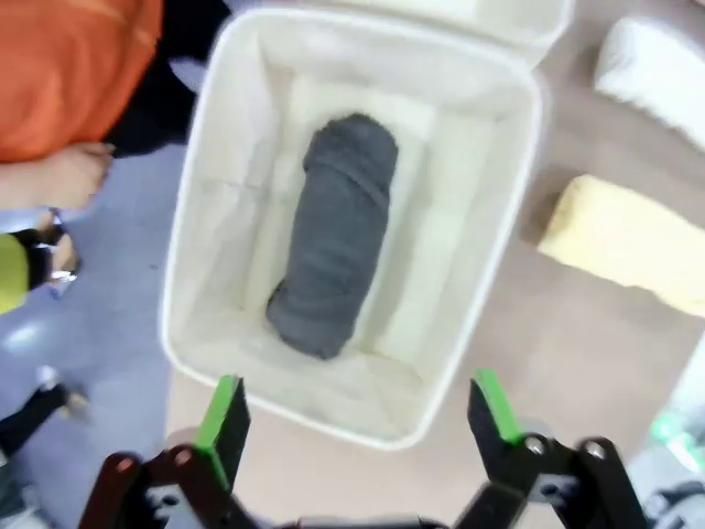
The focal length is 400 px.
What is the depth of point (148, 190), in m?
1.395
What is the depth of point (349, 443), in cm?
44.2
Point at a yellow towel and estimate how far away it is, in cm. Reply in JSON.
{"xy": [610, 231], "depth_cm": 27.7}
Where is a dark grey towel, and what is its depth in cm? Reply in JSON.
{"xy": [350, 159], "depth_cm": 30.0}
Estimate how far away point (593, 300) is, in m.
0.355
